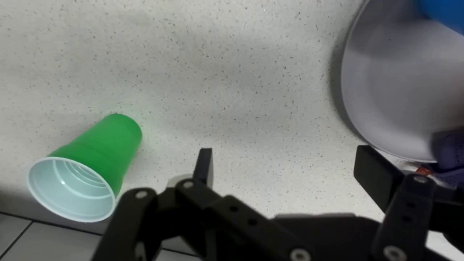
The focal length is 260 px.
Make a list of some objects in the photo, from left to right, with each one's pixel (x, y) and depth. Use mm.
1. green plastic cup: [81, 180], 324 mm
2. gray plate: [402, 75], 296 mm
3. small red object: [423, 171], 334 mm
4. dark purple object: [448, 150], 320 mm

